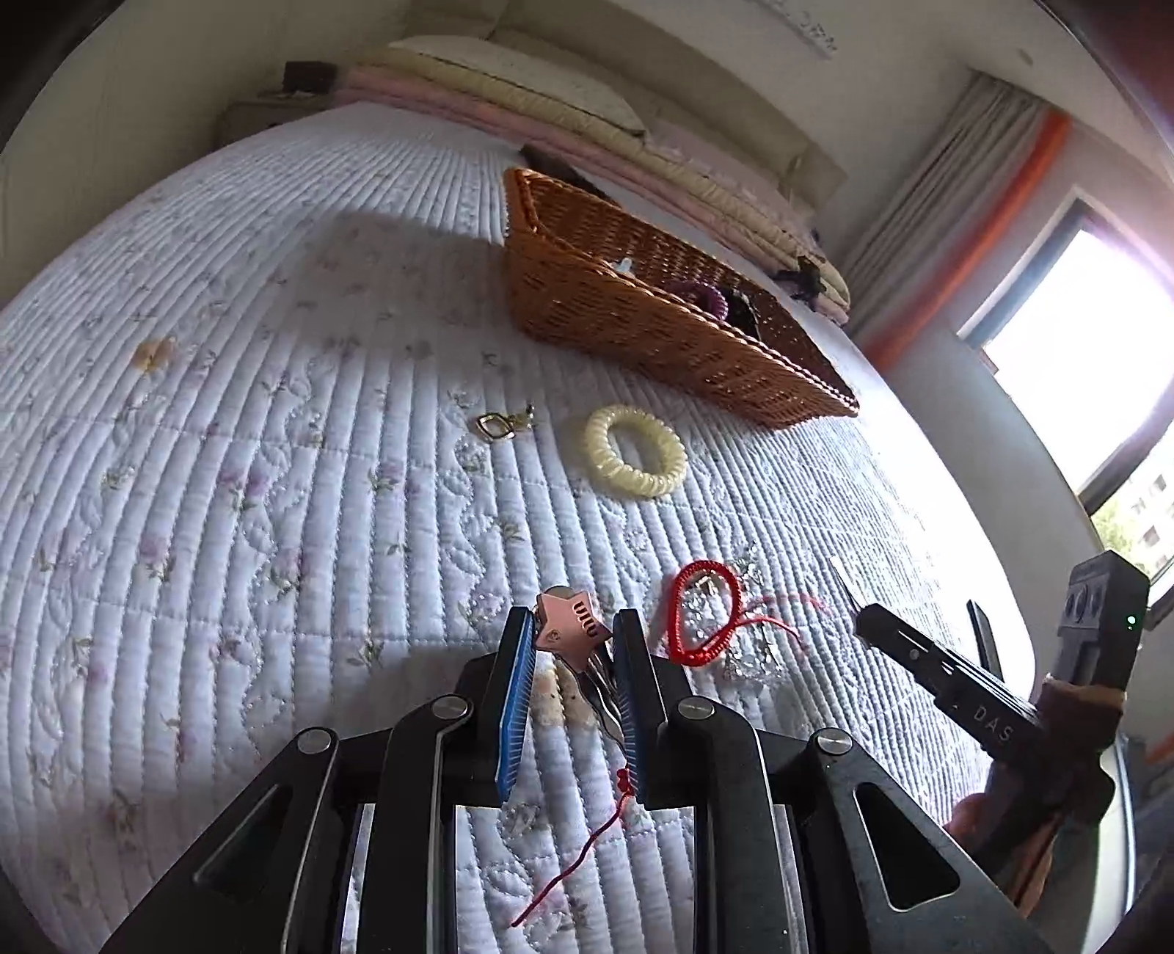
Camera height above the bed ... 123 mm
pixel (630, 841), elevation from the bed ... 0 mm
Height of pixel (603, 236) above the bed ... 37 mm
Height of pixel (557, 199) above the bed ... 50 mm
